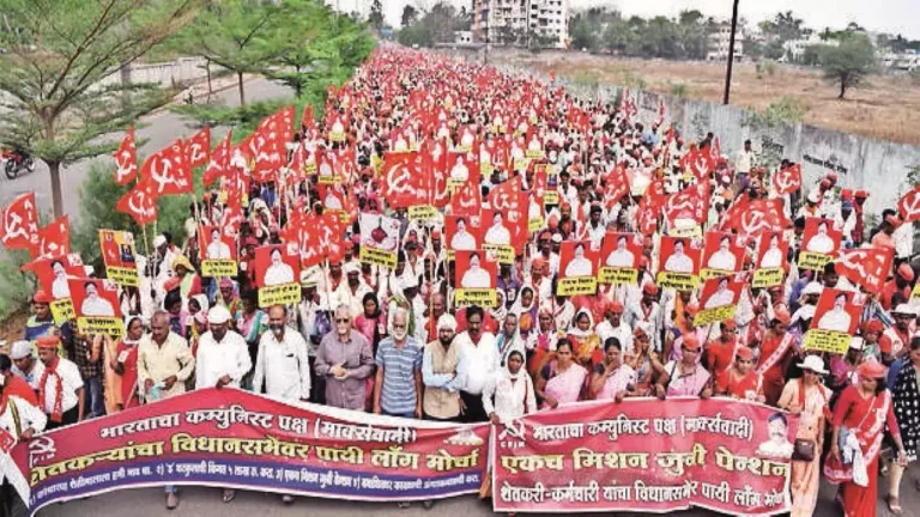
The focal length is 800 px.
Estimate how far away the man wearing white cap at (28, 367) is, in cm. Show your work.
Edge pixels: (15, 341), (37, 389)
Real size ~ 38.0 cm
Size in the image = sqrt((37 - 15)**2 + (389 - 341)**2) = 53 px
Depth = focal length * real size / size in the image = 800 * 38.0 / 53 = 573.6 cm
